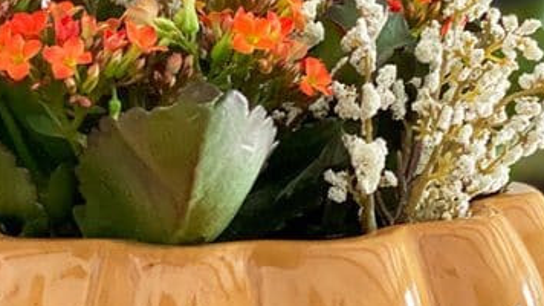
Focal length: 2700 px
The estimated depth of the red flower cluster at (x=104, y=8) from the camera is eighty-two centimetres.
